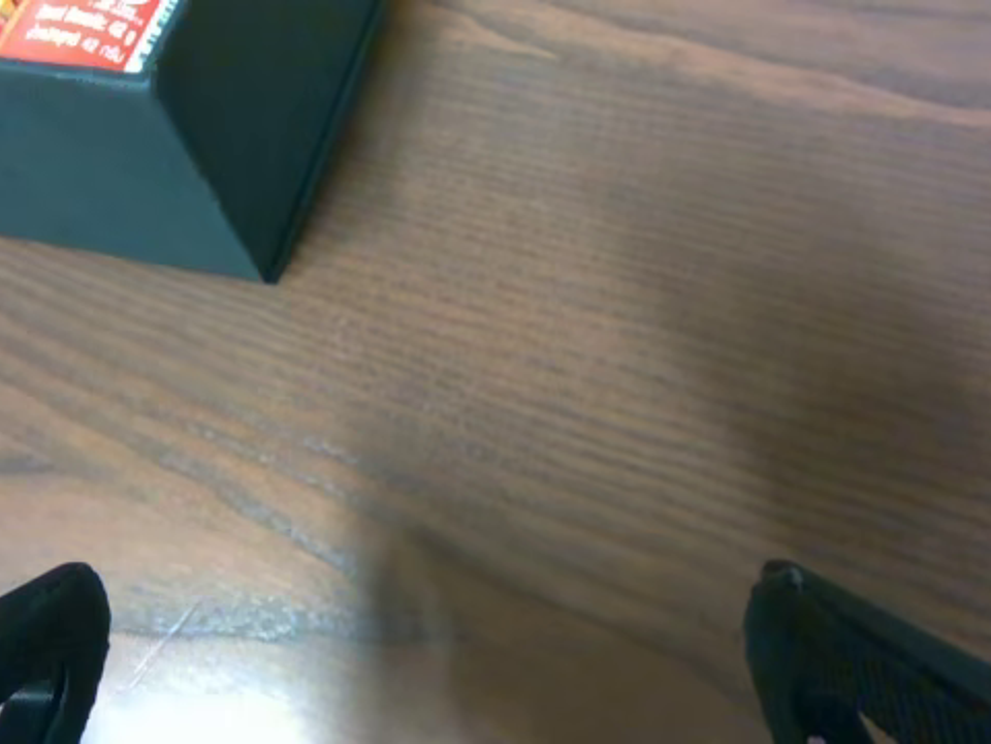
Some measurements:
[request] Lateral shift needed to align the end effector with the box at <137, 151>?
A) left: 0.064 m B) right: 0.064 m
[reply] A
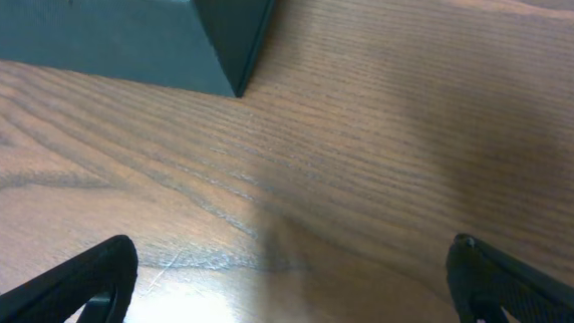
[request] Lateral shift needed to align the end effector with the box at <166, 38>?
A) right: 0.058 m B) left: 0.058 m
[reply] B
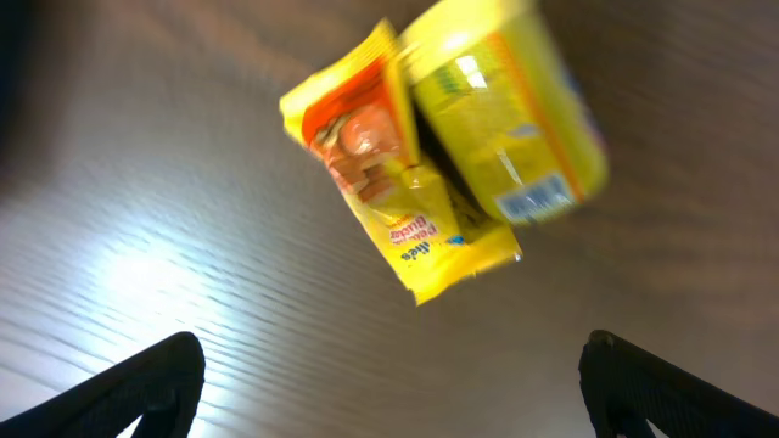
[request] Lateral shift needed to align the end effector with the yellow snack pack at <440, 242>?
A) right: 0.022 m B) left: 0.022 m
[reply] A
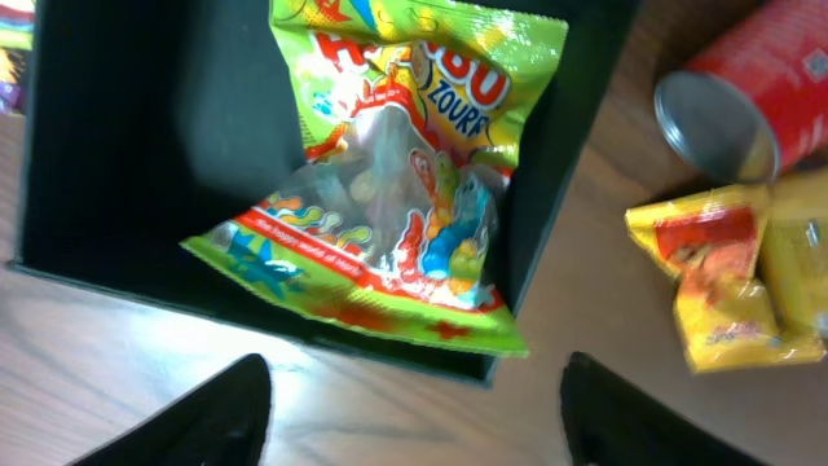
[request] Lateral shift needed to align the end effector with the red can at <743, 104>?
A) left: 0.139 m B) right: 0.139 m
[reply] B
